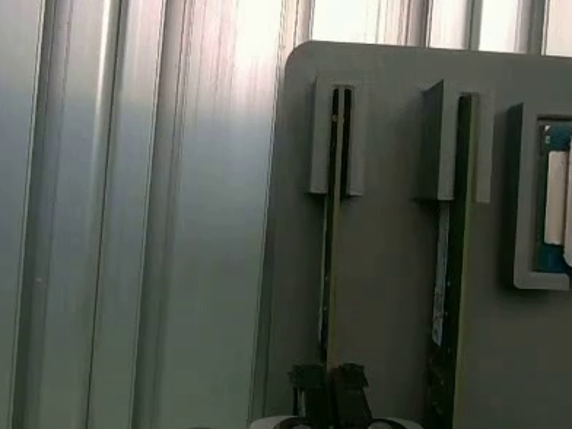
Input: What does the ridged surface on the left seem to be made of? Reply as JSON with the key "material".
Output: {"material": "metal"}
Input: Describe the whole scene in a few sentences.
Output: A grey panel with rounded corners holds two long, thin circuit boards in raised slots, and a blue-green part sits in a frame at the right edge. Behind the panel is a ridged, shiny silvery surface. Dark gripper fingers reach in from the bottom of the photo.
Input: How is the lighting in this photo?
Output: It's uneven, with bright glare along the top and a dim, shadowy lower part.
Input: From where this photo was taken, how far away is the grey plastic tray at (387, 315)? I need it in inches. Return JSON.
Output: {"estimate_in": 7.4}
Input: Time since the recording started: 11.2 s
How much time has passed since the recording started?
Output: 11.2 seconds
